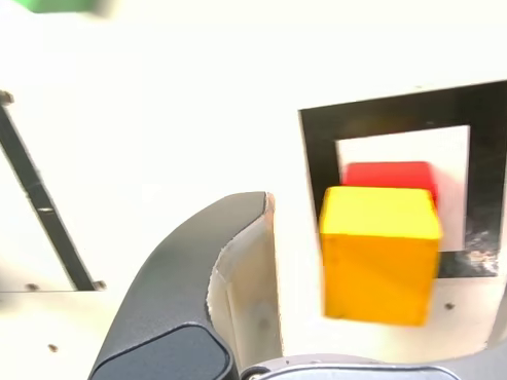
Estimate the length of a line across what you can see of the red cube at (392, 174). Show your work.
Actual span ≈ 4.5 cm
Endpoints: (350, 163), (437, 187)
Span in the image = √((437 - 350)² + (187 - 163)²) = 90 px
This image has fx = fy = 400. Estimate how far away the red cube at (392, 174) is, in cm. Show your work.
Depth = focal length × actual span / span in the image = 400 × 4.5 / 90 = 20.0 cm
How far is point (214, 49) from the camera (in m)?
0.195
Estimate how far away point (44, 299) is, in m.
0.317
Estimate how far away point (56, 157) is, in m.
0.246
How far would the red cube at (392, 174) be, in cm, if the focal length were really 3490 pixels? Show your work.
Depth = focal length × actual span / span in the image = 3490 × 4.5 / 90 = 174.5 cm
